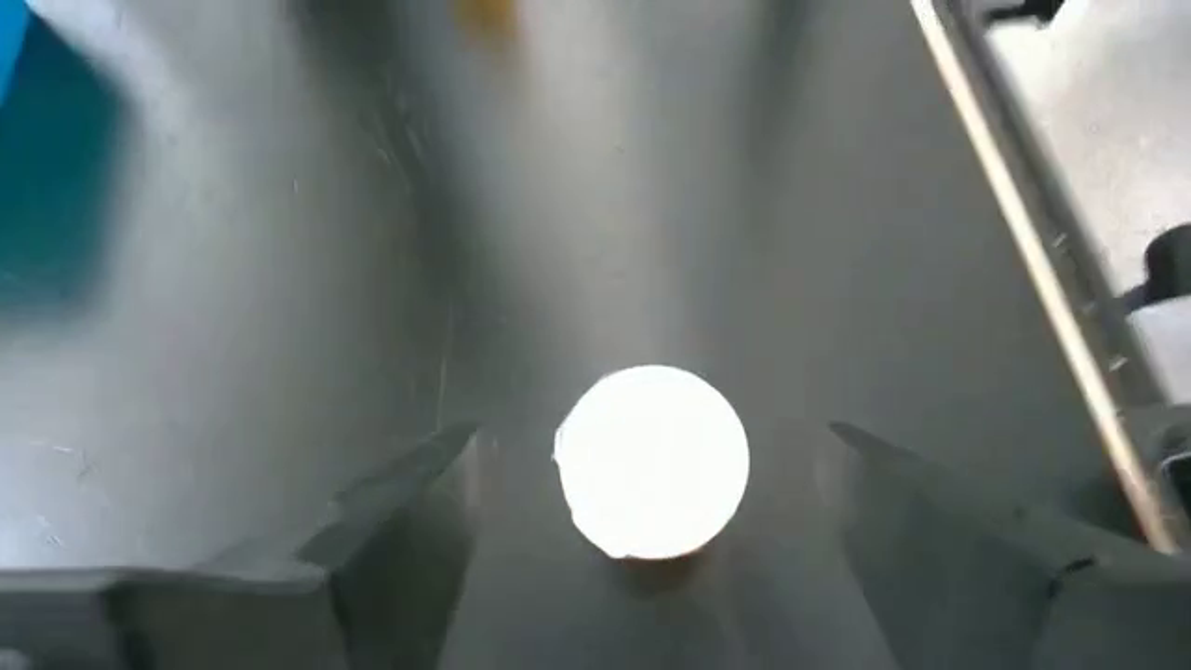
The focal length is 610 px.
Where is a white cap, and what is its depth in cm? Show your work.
Position in the image: (652, 458)
Edge pixels: (563, 488), (744, 437)
Span in the image = sqrt((744 - 563)^2 + (488 - 437)^2) = 188 px
Real span ≈ 4.6 cm
Distance = focal length * real span / span in the image = 610 * 4.6 / 188 = 14.9 cm
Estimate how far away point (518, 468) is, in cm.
21.1
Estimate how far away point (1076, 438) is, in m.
0.200
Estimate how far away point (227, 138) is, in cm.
27.8
